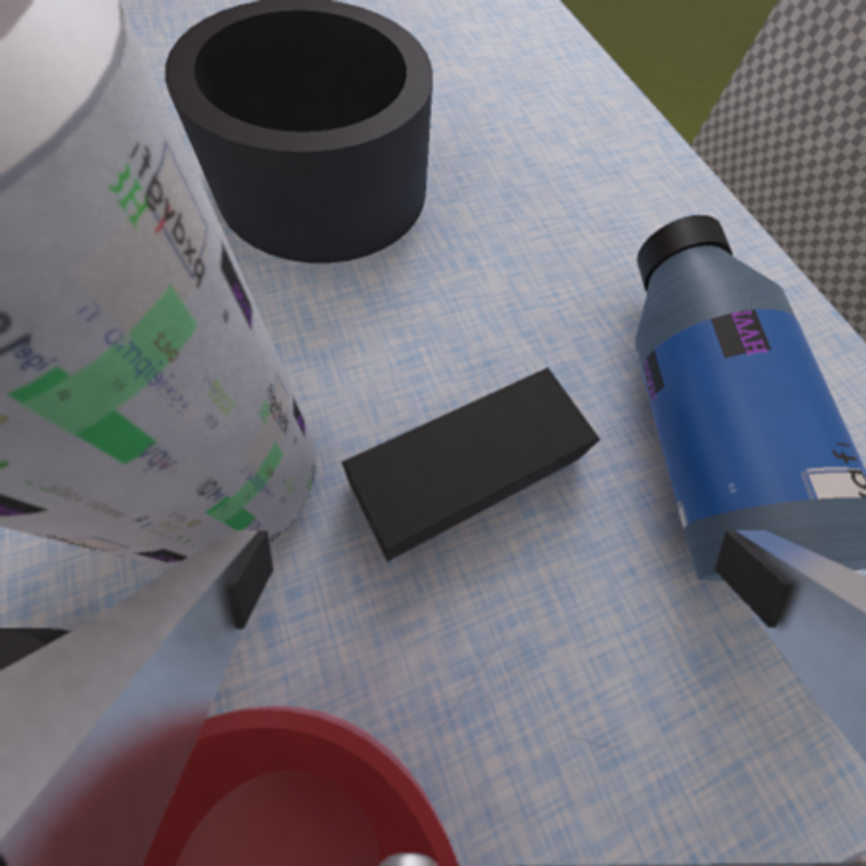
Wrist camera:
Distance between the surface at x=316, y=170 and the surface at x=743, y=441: 156 mm
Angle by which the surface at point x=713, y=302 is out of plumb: 58°
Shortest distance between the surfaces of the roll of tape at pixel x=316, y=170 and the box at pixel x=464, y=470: 89 mm
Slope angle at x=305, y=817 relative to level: 0°
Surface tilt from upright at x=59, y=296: 0°
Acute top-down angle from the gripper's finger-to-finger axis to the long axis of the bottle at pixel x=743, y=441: 88°
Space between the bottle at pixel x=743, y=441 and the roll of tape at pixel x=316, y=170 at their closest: 93 mm
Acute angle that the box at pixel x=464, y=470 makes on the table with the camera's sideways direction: 28°
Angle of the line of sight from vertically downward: 24°
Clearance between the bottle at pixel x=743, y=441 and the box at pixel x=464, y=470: 22 mm
